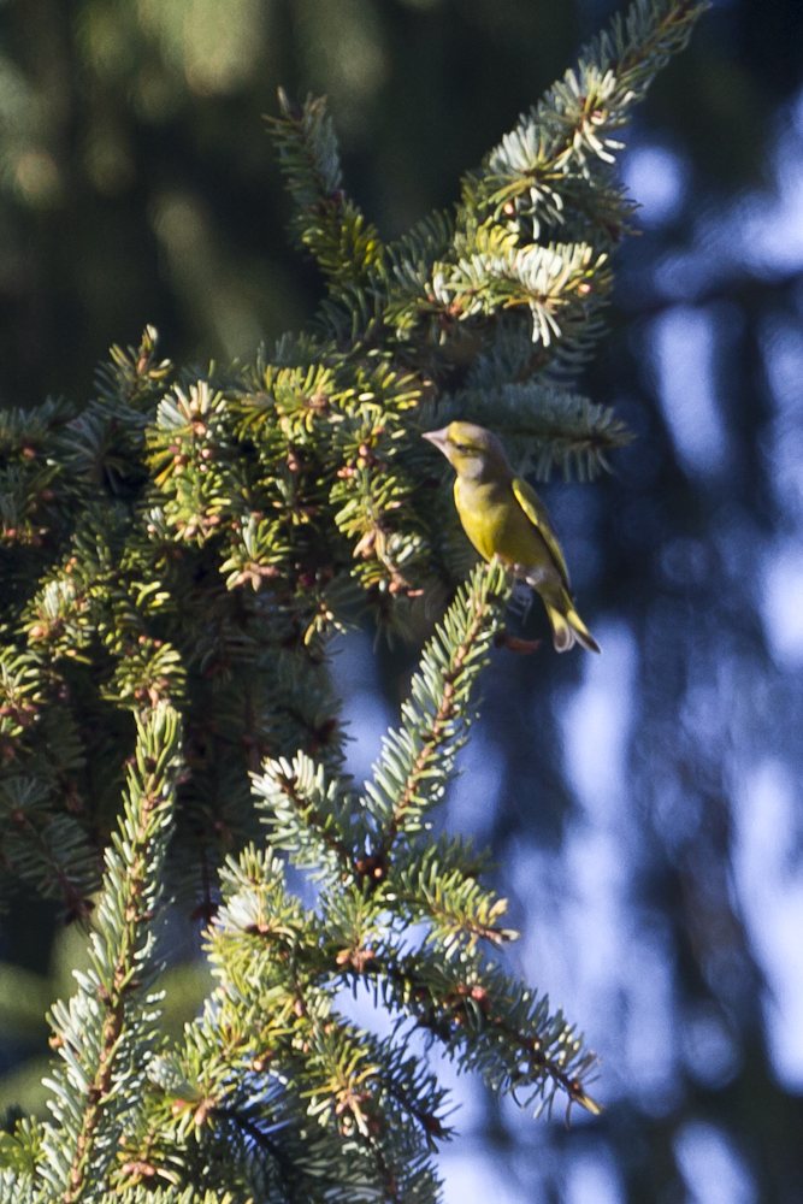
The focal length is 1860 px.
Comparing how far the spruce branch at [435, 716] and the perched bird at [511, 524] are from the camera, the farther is the perched bird.
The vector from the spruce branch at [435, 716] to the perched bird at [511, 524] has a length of 0.259m.
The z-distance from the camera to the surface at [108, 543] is 0.982m.
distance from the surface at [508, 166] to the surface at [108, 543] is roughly 0.301m
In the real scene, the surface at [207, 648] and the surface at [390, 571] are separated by 0.117m, point to point.
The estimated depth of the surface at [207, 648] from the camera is 1.004m.
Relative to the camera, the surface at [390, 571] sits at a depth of 0.957m.
